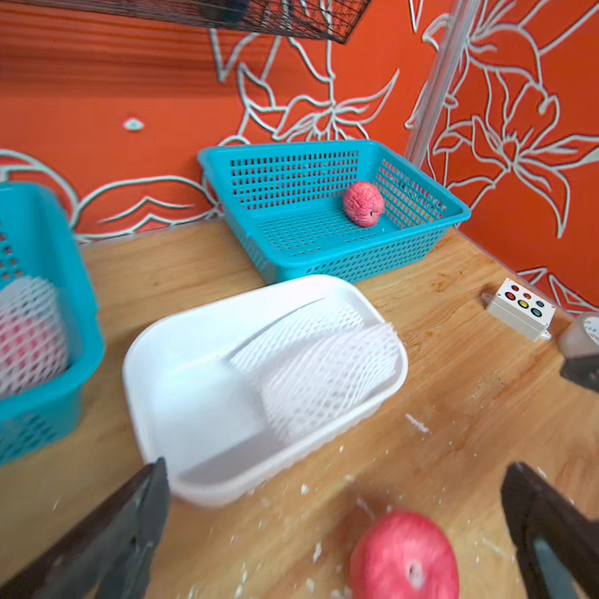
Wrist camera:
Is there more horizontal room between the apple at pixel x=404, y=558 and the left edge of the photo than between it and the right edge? yes
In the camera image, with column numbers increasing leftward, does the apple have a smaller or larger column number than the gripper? smaller
